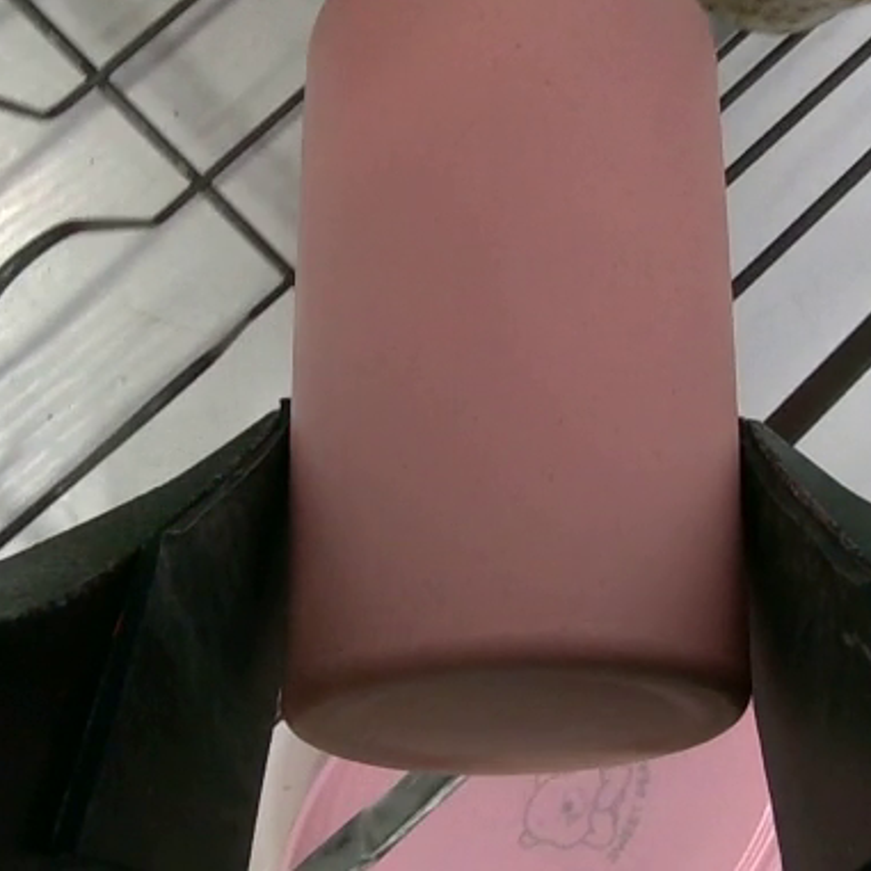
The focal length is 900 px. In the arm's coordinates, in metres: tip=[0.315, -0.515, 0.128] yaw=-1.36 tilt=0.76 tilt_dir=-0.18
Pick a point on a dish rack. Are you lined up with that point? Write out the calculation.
Dish rack: at (67, 133)
Where the gripper would land, going straight down: (523, 434)
Gap right in the picture: about -0.082 m
Gap up in the picture: about 0.049 m
Picture right, in the arm's axes = (cos(yaw), sin(yaw)) = (cos(-1.36), sin(-1.36)) = (0.209, -0.978)
Picture up, in the arm's axes = (-sin(yaw), cos(yaw)) = (0.978, 0.209)
Move = gap right * picture right + gap up * picture up = -0.082 * (0.209, -0.978) + 0.049 * (0.978, 0.209) = (0.031, 0.090) m
New position = tip + move = (0.315, -0.515) + (0.031, 0.090) = (0.346, -0.425) m
Distance to move = sqrt(0.031^2 + 0.090^2) = 0.095 m
Lined up (within 0.02 m)? 0.095 >= 0.02, so no
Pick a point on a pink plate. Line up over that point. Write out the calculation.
Pink plate: at (686, 812)
Where the gripper would land, going straight down: (523, 434)
Gap right in the picture: about 0.096 m
Gap up in the picture: about -0.184 m
Picture right, in the arm's axes = (cos(yaw), sin(yaw)) = (cos(-1.36), sin(-1.36)) = (0.209, -0.978)
Picture up, in the arm's axes = (-sin(yaw), cos(yaw)) = (0.978, 0.209)
Move = gap right * picture right + gap up * picture up = 0.096 * (0.209, -0.978) + (-0.184) * (0.978, 0.209) = (-0.160, -0.132) m
New position = tip + move = (0.315, -0.515) + (-0.160, -0.132) = (0.155, -0.647) m
Distance to move = sqrt((-0.160)^2 + (-0.132)^2) = 0.207 m
Already lined up (within 0.02 m)? 0.207 >= 0.02, so no
